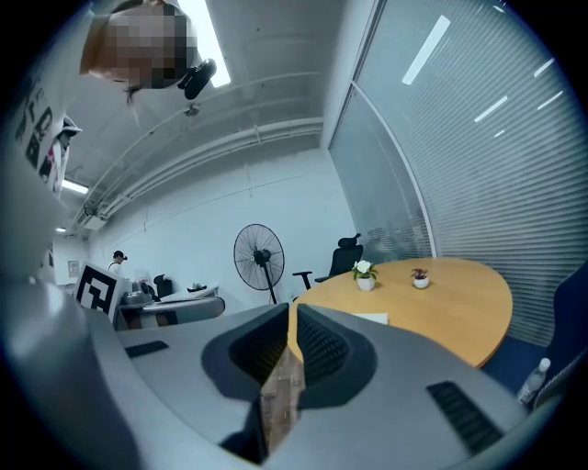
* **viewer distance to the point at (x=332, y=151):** 186.2 centimetres.
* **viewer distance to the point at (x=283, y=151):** 222.1 centimetres.
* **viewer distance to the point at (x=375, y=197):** 126.2 centimetres.
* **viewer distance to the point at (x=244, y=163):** 220.1 centimetres.
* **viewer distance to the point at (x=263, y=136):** 179.2 centimetres.
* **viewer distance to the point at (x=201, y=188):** 216.0 centimetres.
